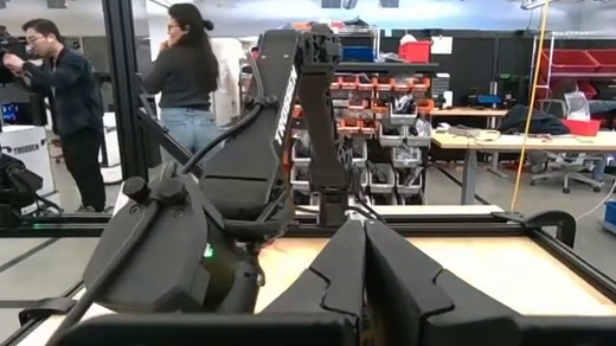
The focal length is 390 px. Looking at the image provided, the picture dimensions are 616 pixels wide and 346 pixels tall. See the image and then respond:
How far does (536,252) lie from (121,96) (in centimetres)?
74.7

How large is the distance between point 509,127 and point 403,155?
2.867 feet

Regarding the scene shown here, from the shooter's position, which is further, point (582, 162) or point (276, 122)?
point (582, 162)

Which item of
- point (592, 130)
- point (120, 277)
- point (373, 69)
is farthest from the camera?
point (592, 130)

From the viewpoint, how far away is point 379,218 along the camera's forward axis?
73.0cm

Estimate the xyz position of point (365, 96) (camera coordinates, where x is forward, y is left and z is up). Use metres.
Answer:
(2.171, -0.328, 0.435)

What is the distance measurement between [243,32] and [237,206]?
16.313 ft

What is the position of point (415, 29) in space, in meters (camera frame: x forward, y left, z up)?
(4.638, -1.319, 1.769)

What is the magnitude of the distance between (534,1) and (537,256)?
4.958 m

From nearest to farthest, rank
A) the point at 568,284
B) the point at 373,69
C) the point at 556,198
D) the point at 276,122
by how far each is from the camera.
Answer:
the point at 276,122
the point at 568,284
the point at 373,69
the point at 556,198

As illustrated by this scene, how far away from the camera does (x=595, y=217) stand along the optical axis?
2.918 m

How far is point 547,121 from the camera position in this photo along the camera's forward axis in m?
2.410

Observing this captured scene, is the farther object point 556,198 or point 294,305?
point 556,198

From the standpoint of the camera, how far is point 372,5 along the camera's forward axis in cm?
467.4

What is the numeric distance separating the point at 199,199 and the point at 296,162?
208.8 cm

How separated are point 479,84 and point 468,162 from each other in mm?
1621

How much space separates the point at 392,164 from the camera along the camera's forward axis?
2236mm

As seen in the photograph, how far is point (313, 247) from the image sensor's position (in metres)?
0.671

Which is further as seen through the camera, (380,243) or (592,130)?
(592,130)

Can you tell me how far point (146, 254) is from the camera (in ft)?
0.717

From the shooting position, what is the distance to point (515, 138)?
2.296 m

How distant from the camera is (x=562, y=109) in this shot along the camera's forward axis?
2.622 metres

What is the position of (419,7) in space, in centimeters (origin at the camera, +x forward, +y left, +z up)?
(459.8, -136.8, 201.8)
